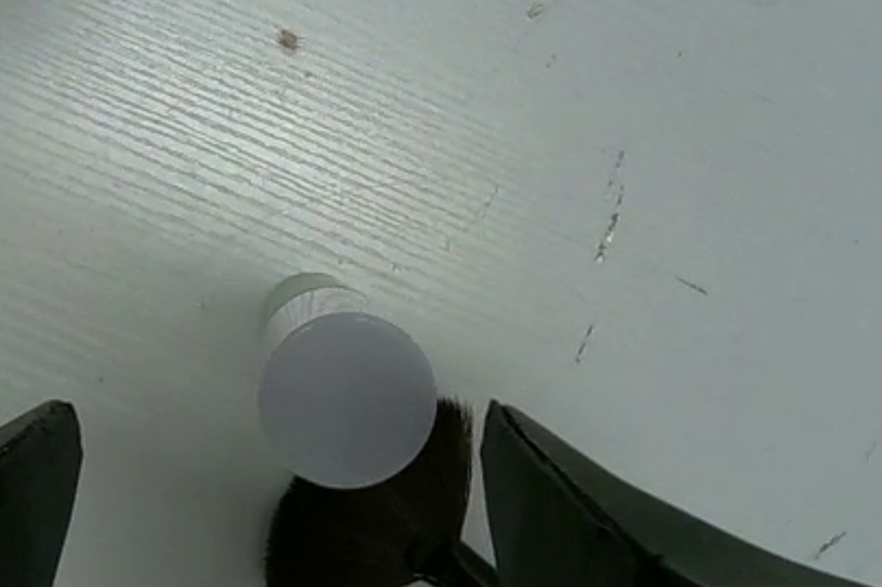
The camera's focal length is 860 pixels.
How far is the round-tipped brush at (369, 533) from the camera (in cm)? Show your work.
Physical size ≈ 6.0 cm
Endpoints: (267, 551), (463, 517)
Size in pixels = sqrt((463 - 267)^2 + (551 - 517)^2) = 199 px
Depth = focal length * physical size / size in pixels = 860 * 6.0 / 199 = 25.9 cm
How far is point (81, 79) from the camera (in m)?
0.24
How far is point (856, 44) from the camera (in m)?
0.26
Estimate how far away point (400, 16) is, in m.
0.25
